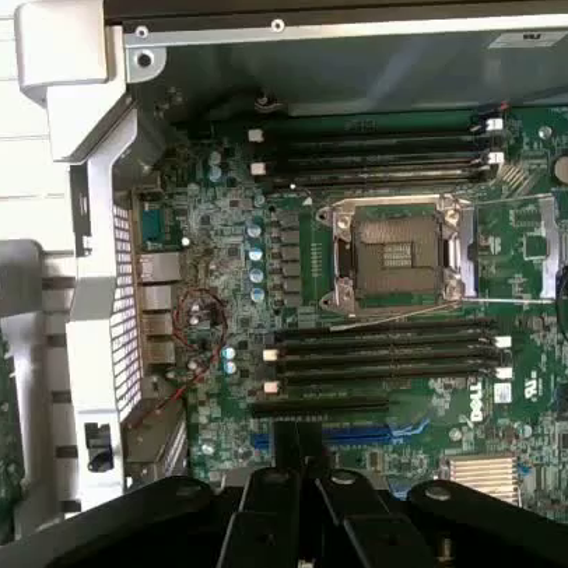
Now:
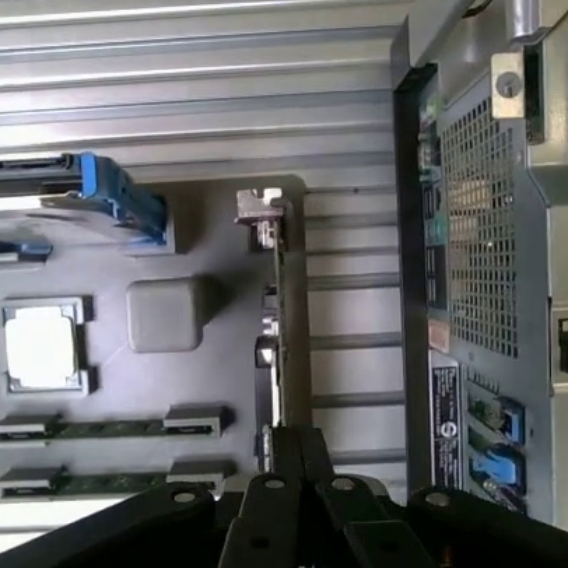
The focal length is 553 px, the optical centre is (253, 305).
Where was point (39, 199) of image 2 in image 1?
out of view
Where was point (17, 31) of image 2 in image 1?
out of view
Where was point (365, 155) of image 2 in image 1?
hidden
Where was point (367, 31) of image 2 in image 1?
hidden
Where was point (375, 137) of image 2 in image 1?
hidden
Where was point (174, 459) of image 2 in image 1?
out of view
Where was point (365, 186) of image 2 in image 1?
hidden
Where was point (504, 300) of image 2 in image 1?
hidden
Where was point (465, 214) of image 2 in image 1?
hidden
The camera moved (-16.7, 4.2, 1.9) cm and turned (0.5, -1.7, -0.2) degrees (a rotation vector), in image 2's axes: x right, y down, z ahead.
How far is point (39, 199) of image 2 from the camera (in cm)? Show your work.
Match in image 1: out of view, so can't triangulate
Depth ≈ 21.1 cm
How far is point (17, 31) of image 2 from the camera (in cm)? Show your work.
Match in image 1: out of view, so can't triangulate
Depth ≈ 36.1 cm
